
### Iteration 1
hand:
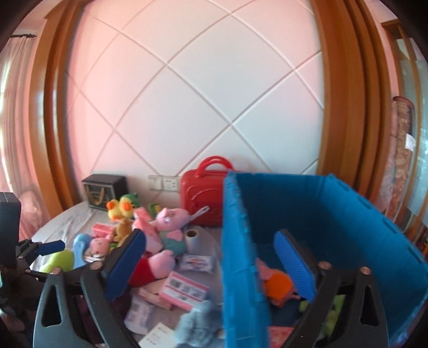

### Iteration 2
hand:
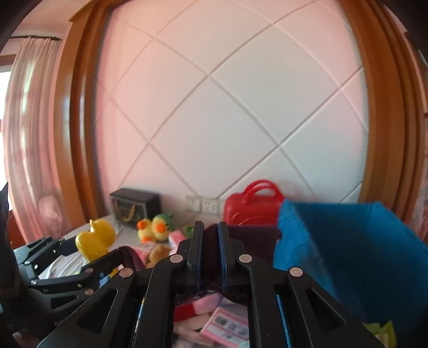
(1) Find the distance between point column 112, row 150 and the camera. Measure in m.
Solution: 0.822 m.
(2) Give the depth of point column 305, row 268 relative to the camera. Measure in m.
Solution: 0.205 m.
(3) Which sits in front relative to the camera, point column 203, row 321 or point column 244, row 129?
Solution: Point column 203, row 321.
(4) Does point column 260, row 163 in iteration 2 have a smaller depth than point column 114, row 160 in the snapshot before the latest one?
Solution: Yes.
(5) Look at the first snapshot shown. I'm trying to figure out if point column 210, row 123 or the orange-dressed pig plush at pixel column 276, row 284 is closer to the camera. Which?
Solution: The orange-dressed pig plush at pixel column 276, row 284.
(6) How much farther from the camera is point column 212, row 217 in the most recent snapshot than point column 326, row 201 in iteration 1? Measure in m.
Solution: 0.287 m.
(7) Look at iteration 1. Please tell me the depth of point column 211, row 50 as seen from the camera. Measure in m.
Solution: 0.563 m.
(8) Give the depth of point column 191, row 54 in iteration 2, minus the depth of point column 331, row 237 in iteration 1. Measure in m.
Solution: 0.147 m.
